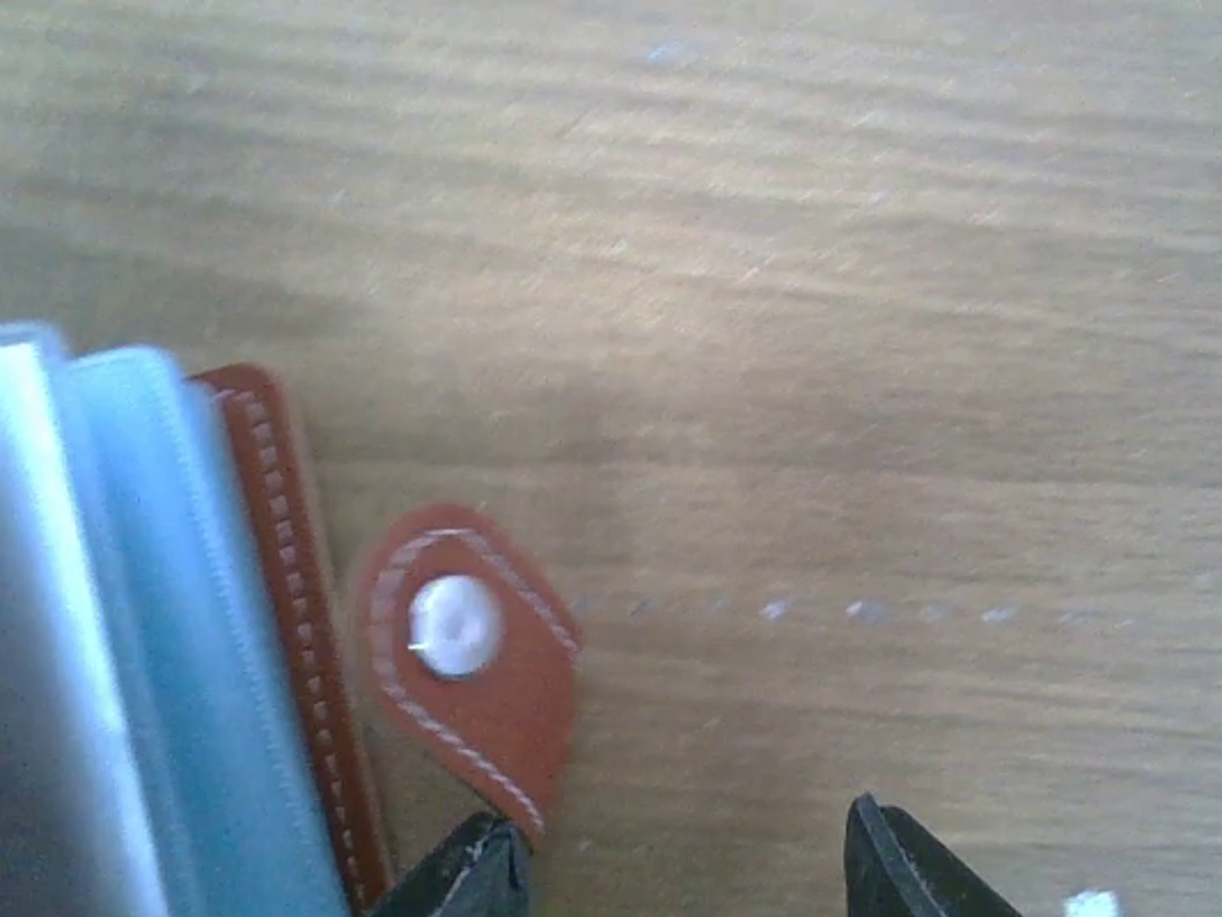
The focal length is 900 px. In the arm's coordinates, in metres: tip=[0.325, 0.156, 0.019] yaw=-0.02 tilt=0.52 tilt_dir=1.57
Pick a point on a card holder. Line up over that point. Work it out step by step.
Card holder: at (143, 881)
Going straight down, the gripper lands at: (689, 841)
Error right in the picture ≈ -0.048 m
Error up in the picture ≈ 0.004 m
Picture right, in the arm's axes = (cos(yaw), sin(yaw)) = (cos(-0.02), sin(-0.02)) = (1.000, -0.020)
Picture up, in the arm's axes = (-sin(yaw), cos(yaw)) = (0.020, 1.000)
Move = error right · picture right + error up · picture up = -0.048 · (1.000, -0.020) + 0.004 · (0.020, 1.000) = (-0.048, 0.005) m
Goal = tip + move = (0.325, 0.156) + (-0.048, 0.005) = (0.277, 0.161) m
Length of the move = √((-0.048)² + 0.005²) = 0.048 m
Lined up before moving (within 0.02 m)? 0.048 ≥ 0.02, so no
